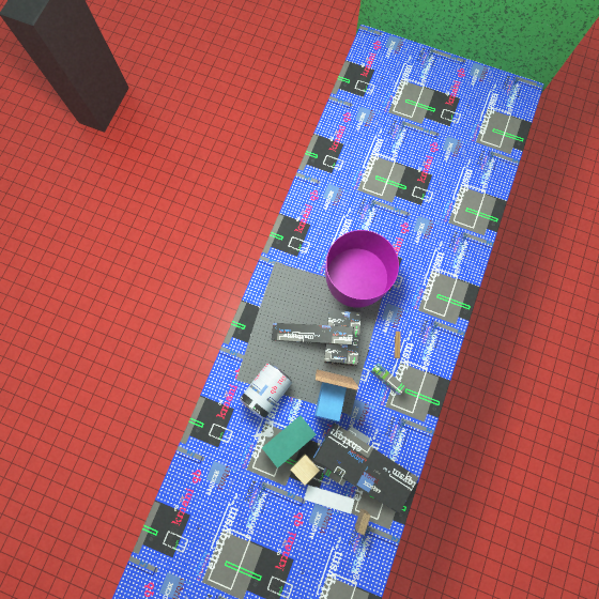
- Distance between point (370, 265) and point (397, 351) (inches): 8.8
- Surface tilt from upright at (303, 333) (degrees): 75
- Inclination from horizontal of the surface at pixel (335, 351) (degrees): 0
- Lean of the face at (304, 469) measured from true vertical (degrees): 90
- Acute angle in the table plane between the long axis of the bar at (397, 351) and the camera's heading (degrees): 4
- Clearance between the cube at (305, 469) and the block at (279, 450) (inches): 0.7
